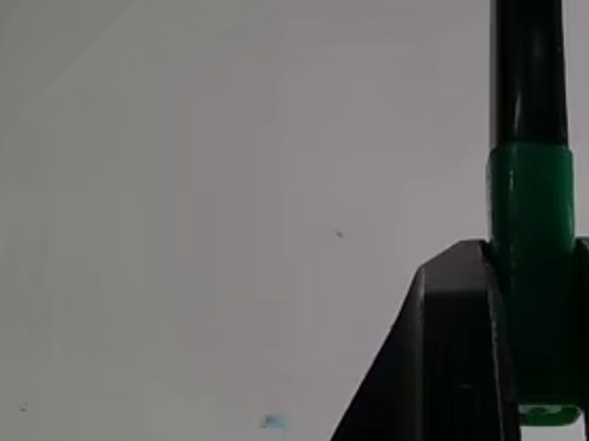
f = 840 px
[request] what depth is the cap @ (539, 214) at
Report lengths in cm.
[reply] 9.4
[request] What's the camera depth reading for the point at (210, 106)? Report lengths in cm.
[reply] 20.0
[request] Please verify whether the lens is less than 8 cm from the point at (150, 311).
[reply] no
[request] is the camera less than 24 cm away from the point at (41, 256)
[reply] yes
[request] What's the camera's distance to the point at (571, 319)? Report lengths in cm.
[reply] 9.0
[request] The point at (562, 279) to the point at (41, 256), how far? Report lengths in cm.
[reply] 11.6
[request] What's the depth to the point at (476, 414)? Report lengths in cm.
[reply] 6.4
